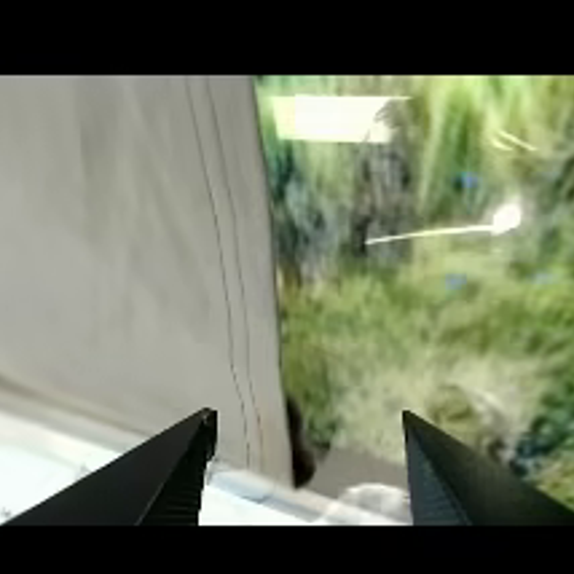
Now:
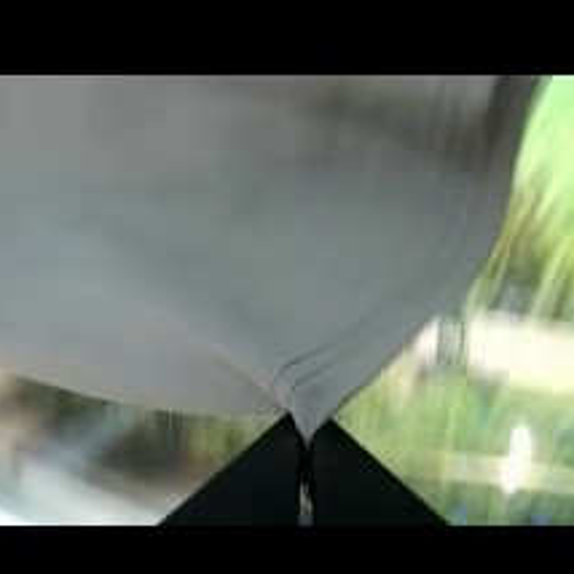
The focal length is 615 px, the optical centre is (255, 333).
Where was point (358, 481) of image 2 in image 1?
on the gripper
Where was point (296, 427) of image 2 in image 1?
on the gripper
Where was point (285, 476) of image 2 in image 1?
on the gripper
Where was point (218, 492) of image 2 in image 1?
on the gripper
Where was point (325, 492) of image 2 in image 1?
on the gripper
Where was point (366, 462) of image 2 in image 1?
on the gripper
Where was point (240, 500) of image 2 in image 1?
on the gripper
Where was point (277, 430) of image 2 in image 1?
on the gripper
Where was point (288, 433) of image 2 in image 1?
on the gripper
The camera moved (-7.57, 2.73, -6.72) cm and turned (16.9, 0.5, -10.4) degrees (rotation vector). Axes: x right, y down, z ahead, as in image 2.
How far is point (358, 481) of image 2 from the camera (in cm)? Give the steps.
Match in image 1: it moves with the camera, so can't triangulate
Estimated depth: about 12.0 cm
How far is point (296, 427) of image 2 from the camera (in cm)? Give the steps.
Match in image 1: it moves with the camera, so can't triangulate
Estimated depth: about 14.9 cm
